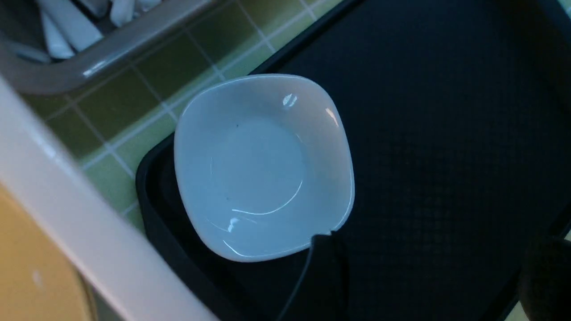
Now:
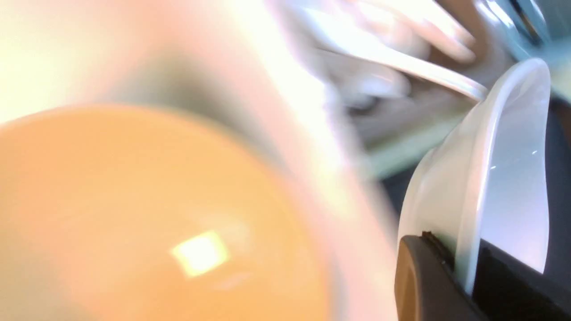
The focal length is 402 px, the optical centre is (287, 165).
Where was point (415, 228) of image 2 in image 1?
moved
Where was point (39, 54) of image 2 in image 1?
out of view
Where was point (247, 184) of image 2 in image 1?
out of view
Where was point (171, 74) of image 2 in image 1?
out of view
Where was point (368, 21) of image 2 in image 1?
out of view
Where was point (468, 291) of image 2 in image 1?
on the gripper
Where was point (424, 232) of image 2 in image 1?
on the gripper
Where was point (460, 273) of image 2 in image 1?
on the gripper
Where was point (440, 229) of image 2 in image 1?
moved
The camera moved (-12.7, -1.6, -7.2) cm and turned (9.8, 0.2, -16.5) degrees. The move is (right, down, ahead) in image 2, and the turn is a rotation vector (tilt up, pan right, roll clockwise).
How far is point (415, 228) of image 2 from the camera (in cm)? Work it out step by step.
Match in image 1: it moved, so can't triangulate
Depth: about 13.4 cm
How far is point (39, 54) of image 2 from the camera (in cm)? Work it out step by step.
Match in image 1: out of view, so can't triangulate
Depth: about 29.4 cm
